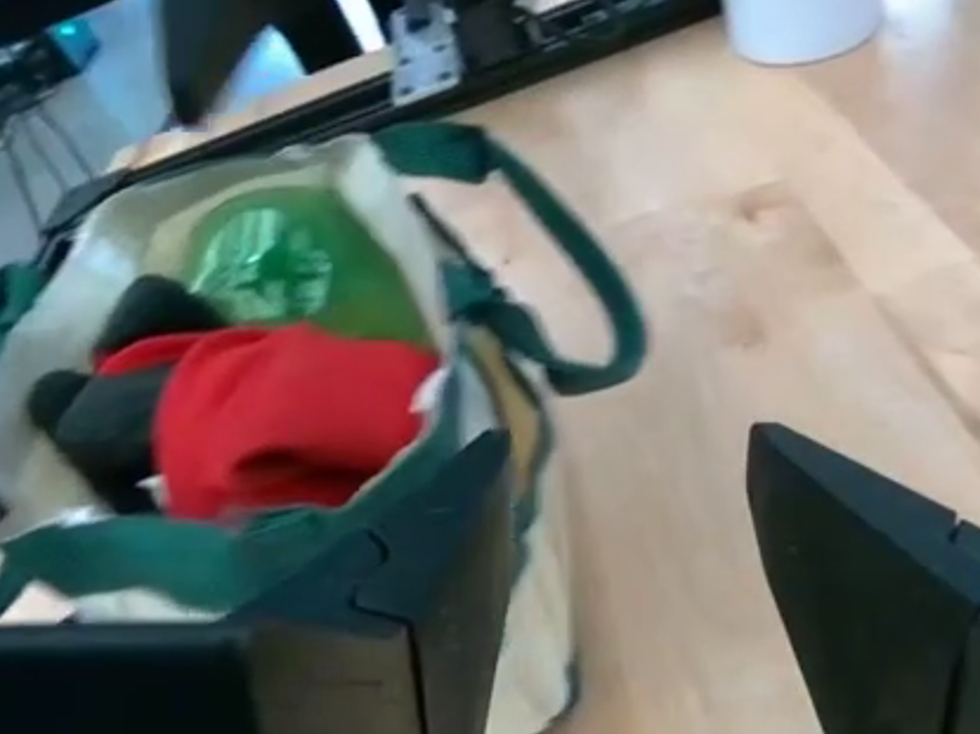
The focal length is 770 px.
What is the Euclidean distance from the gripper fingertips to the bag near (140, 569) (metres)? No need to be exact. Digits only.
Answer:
0.11
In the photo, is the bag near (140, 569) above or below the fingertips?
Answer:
below
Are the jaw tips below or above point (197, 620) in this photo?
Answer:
above
